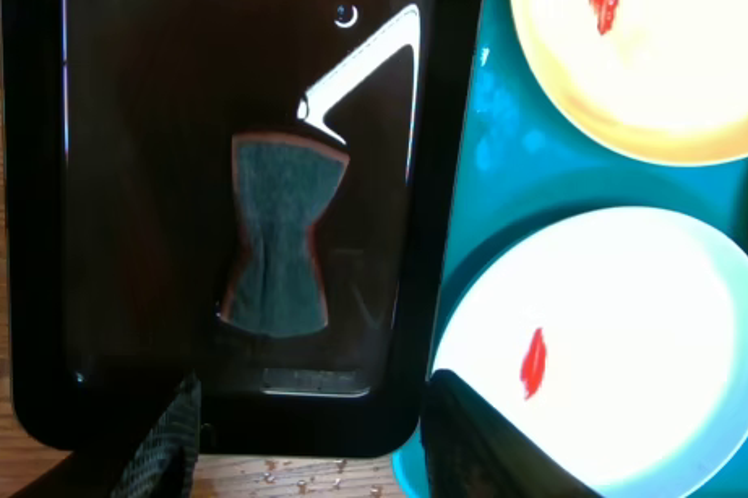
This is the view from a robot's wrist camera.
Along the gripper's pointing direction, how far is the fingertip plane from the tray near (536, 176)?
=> 17.7cm ahead.
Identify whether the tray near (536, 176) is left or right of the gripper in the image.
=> Confirmed: right.
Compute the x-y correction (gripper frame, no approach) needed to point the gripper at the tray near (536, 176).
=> Move 11.4cm right and 3.1cm down.
